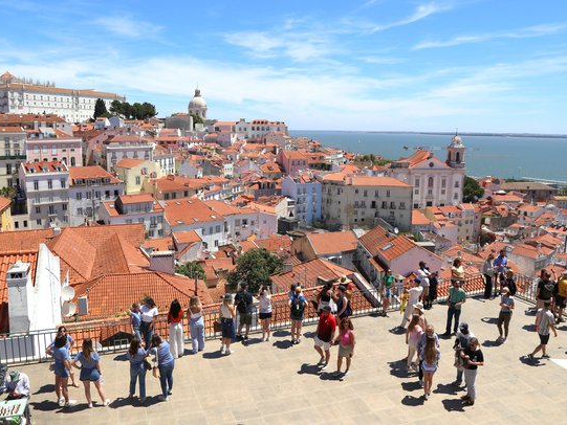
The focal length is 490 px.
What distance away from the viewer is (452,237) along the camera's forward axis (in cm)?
7952

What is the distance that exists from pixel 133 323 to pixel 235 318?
2.24m

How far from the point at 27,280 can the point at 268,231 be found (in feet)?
185

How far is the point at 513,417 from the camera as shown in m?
8.44

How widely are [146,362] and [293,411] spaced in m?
2.67

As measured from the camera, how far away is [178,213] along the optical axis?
185 ft

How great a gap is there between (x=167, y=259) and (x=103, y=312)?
6618mm

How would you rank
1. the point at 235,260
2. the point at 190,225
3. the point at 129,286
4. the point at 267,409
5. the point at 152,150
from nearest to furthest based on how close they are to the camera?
the point at 267,409, the point at 129,286, the point at 235,260, the point at 190,225, the point at 152,150

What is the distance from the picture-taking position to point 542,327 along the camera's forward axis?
10.2 meters

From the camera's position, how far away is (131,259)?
23.7 m

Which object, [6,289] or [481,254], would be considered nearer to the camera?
[6,289]

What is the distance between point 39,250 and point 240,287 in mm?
5146

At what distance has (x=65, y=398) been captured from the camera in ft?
27.1

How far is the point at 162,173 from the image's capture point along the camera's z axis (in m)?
77.0

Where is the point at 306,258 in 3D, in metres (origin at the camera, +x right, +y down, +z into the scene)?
(1.92, 3.84, 41.21)

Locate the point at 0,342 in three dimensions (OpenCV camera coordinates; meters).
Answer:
(-5.73, 2.64, 9.70)

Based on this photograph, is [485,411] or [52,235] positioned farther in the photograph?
[52,235]

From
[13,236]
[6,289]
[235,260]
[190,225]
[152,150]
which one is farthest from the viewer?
[152,150]

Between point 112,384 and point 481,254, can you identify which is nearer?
point 112,384

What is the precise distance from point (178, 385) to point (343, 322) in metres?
3.30

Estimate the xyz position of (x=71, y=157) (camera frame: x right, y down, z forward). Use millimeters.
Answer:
(-30760, -7983, 70007)

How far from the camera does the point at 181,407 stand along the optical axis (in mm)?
8359

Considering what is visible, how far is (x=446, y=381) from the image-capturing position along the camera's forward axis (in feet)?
31.1
